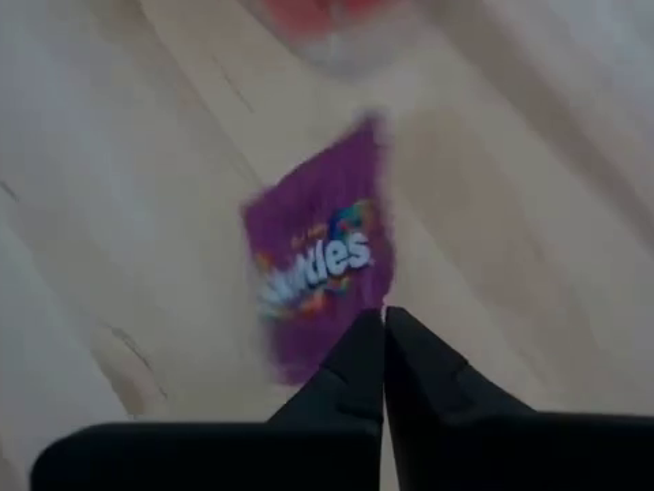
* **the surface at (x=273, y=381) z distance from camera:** 17.2 cm
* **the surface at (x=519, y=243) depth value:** 18.7 cm
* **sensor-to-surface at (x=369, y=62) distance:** 20.1 cm
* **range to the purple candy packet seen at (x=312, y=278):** 14.2 cm
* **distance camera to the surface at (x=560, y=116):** 20.0 cm
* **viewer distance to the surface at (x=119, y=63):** 19.5 cm
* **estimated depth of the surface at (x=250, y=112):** 19.3 cm
